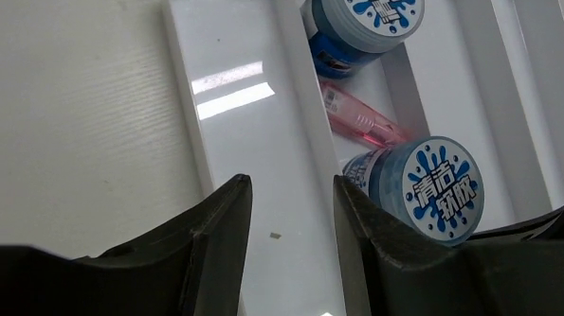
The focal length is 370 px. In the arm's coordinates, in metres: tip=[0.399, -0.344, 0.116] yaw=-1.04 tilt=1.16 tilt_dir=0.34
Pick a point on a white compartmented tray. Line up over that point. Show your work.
White compartmented tray: at (485, 77)
Going straight down, the gripper lands at: (235, 199)
Gap right in the picture ≈ 0.226 m
Gap up in the picture ≈ 0.118 m
Picture right, in the arm's axes = (cos(yaw), sin(yaw)) = (cos(-1.04), sin(-1.04)) = (0.506, -0.862)
Picture up, in the arm's axes = (-sin(yaw), cos(yaw)) = (0.862, 0.506)
Move = gap right × picture right + gap up × picture up = 0.226 × (0.506, -0.862) + 0.118 × (0.862, 0.506) = (0.216, -0.135) m
Target = tip + move = (0.399, -0.344) + (0.216, -0.135) = (0.615, -0.479) m
Length of the move = √(0.216² + (-0.135)²) = 0.255 m
Lined up before moving (within 0.02 m)? 0.255 ≥ 0.02, so no
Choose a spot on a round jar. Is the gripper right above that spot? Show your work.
Round jar: at (363, 8)
Going straight down, the gripper lands at: (235, 199)
Gap right in the picture ≈ 0.050 m
Gap up in the picture ≈ 0.103 m
Picture right, in the arm's axes = (cos(yaw), sin(yaw)) = (cos(-1.04), sin(-1.04)) = (0.506, -0.862)
Picture up, in the arm's axes = (-sin(yaw), cos(yaw)) = (0.862, 0.506)
Move = gap right × picture right + gap up × picture up = 0.050 × (0.506, -0.862) + 0.103 × (0.862, 0.506) = (0.114, 0.009) m
Target = tip + move = (0.399, -0.344) + (0.114, 0.009) = (0.513, -0.335) m
Length of the move = √(0.114² + 0.009²) = 0.114 m
Lined up (within 0.02 m)? 0.114 ≥ 0.02, so no
